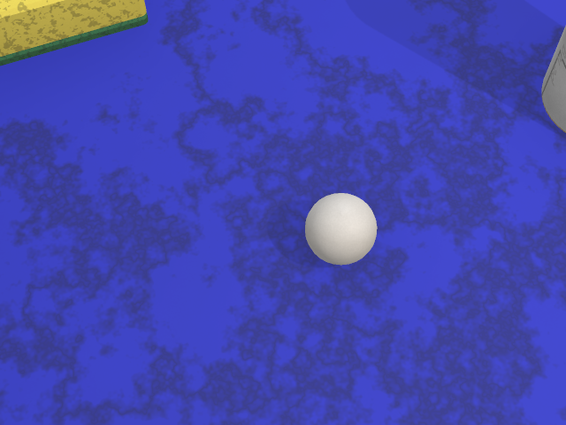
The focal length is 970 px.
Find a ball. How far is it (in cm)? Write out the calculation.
Position in the image: (340, 228)
Endpoints: (305, 228), (376, 228)
Size in pixels = 376 − 305 = 71 px
Physical size ≈ 3.1 cm
Depth = focal length × physical size / size in pixels = 970 × 3.1 / 71 = 42.4 cm
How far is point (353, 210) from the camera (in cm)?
41.8
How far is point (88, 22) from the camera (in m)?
0.483
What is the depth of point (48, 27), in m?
0.475
